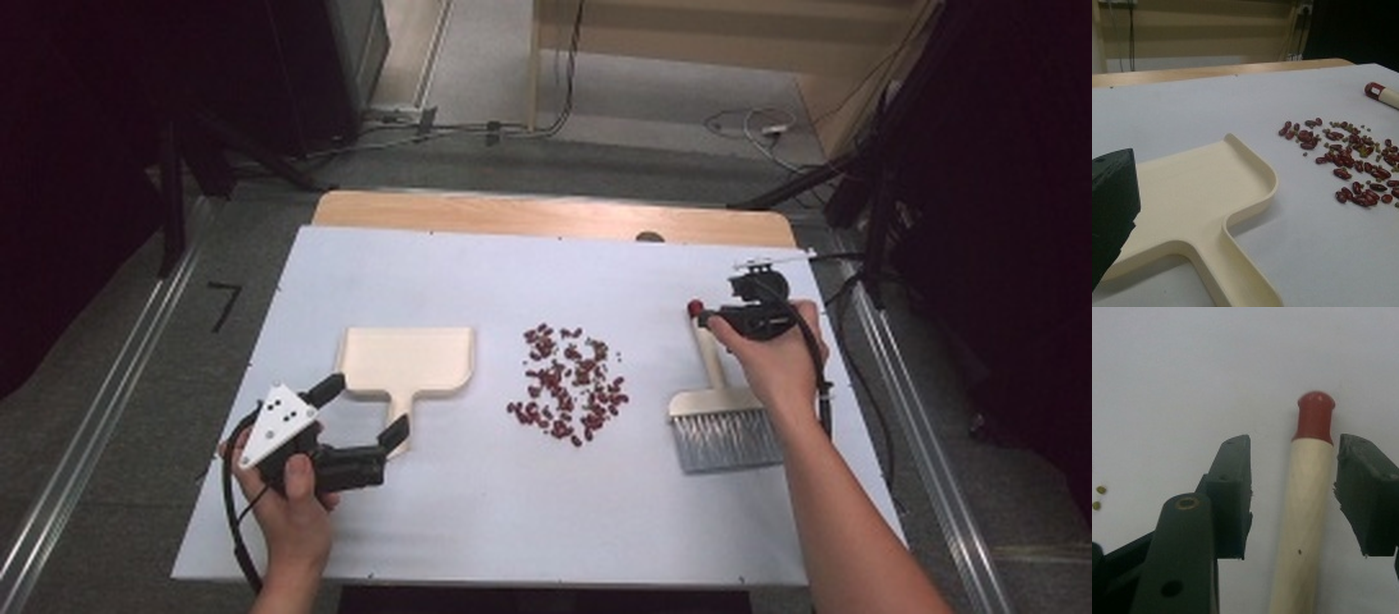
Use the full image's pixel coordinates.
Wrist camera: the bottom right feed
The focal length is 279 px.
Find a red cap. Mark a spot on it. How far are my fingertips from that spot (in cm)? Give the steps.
Where the fingertips would meet: at (1296, 476), depth: about 11.2 cm
Red cap: at (1314, 416), depth: about 14.9 cm
Ahead = object depth - fingertip depth = 14.9 - 11.2 = 3.7 cm
Right of the fingertips: about 1.3 cm
Down from the fingertips: about -3.0 cm
Straight-line distance = sqrt(ahead^2 + right^2 + down^2) = sqrt(3.7^2 + 1.3^2 + (-3.0)^2) = 4.9 cm
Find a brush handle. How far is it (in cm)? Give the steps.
Location: (1304, 504)
Edge pixels: (1286, 501), (1326, 506)
Size in the image = sqrt((1326 - 1286)^2 + (506 - 501)^2) = 40 px
True size: about 2.1 cm
Depth = focal length * true size / size in the image = 279 * 2.1 / 40 = 14.6 cm
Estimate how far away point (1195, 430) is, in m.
0.175
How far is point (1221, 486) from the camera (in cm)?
7.7
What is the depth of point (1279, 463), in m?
0.164
